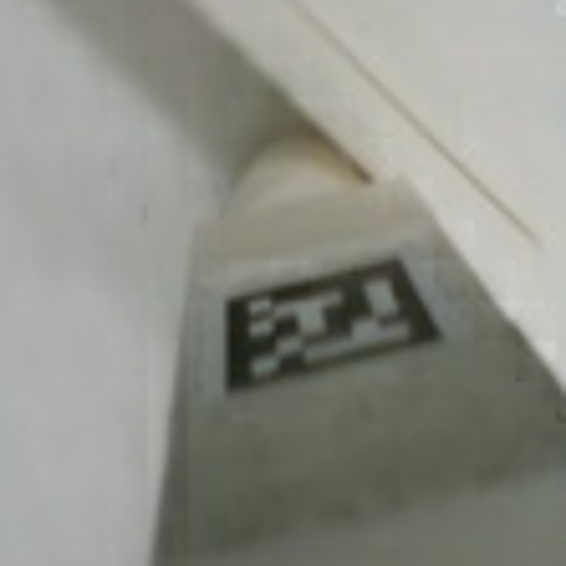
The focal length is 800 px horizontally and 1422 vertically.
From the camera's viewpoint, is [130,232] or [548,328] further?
[130,232]

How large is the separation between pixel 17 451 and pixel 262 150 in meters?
0.054

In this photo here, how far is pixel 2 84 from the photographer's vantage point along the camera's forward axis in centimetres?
13.9

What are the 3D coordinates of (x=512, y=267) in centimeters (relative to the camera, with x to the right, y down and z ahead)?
(3.3, -0.1, 11.6)

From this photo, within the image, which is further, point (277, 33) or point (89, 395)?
point (89, 395)

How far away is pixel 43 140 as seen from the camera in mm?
140

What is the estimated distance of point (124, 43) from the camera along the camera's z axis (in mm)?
138

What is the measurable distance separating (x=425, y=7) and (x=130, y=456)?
2.79 inches

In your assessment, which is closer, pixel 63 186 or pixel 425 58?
pixel 425 58

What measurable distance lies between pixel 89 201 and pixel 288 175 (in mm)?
37

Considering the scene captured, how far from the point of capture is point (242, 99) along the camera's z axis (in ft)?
0.454

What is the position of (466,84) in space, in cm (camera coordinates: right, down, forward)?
(2.6, -1.6, 11.3)

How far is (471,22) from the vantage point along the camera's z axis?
11.2 centimetres

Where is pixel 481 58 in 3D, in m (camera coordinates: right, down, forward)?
(0.028, -0.018, 0.113)

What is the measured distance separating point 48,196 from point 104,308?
14 mm

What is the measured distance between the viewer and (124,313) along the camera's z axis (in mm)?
144

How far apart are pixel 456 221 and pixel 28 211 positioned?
0.074m

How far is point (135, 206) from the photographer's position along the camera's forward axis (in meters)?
0.141

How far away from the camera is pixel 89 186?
0.141 m

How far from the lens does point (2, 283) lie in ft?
0.470
